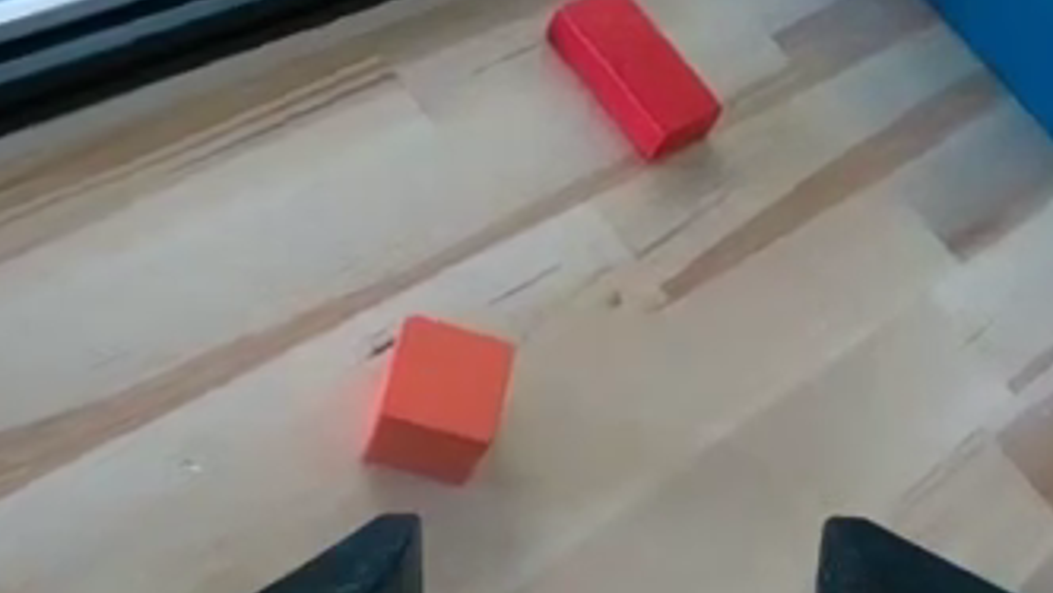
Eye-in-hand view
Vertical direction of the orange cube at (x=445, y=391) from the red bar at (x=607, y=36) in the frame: down
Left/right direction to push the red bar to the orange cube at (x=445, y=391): left.
